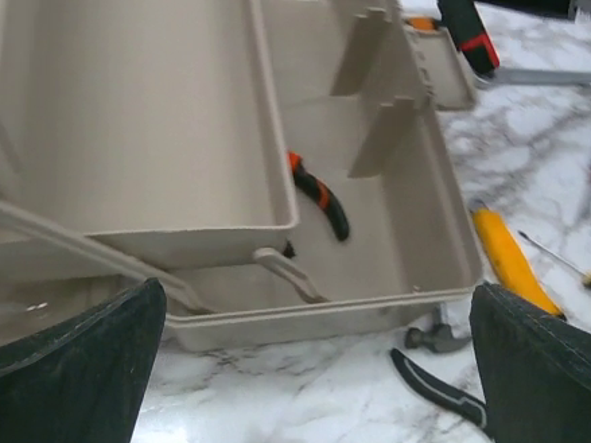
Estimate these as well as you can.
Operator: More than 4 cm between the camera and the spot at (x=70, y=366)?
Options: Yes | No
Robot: Yes
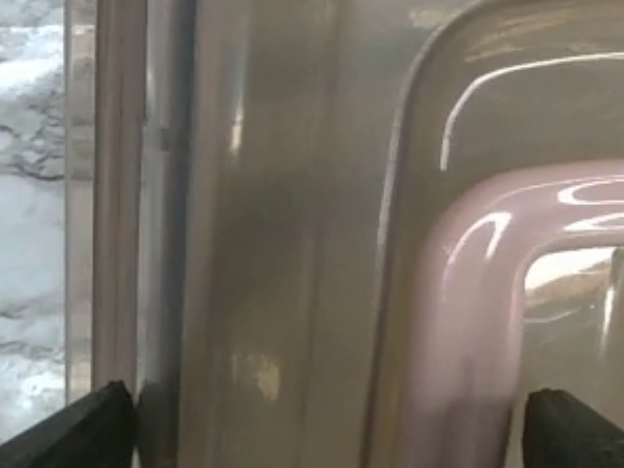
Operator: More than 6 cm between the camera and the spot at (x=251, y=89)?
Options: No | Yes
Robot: Yes
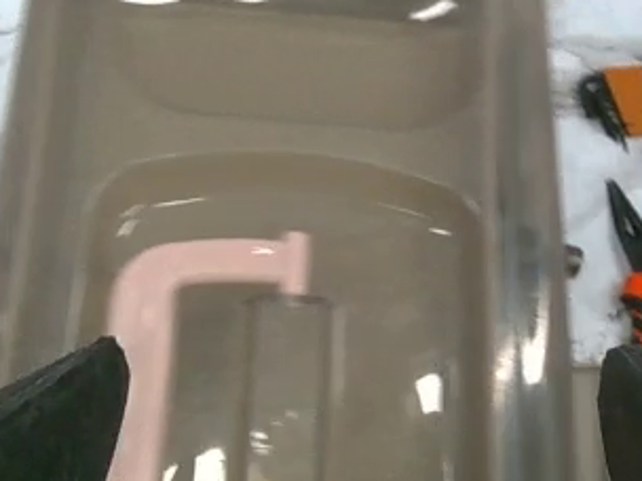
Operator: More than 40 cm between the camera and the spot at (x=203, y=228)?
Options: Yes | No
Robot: No
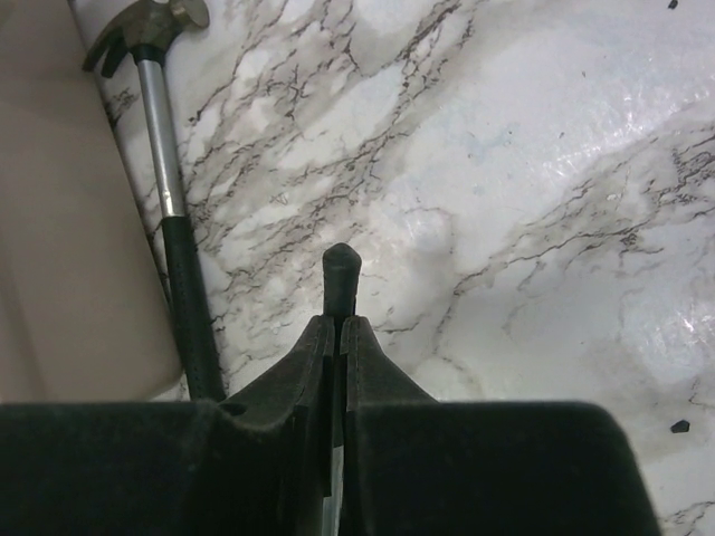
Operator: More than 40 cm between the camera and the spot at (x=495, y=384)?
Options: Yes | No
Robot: No
